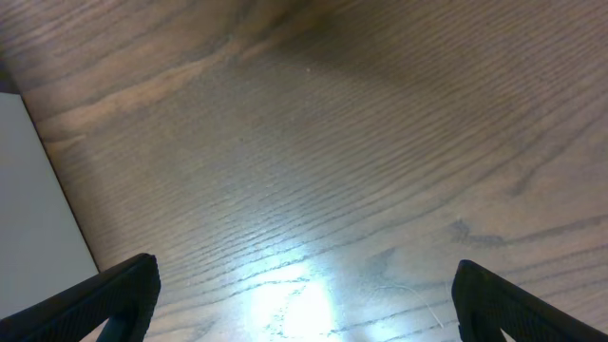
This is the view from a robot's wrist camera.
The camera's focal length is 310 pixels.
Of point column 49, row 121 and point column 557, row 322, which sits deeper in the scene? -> point column 49, row 121
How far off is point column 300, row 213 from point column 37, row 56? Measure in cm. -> 23.8 centimeters
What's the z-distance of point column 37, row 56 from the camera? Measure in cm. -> 23.7 centimeters
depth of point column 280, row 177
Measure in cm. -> 24.0 centimeters
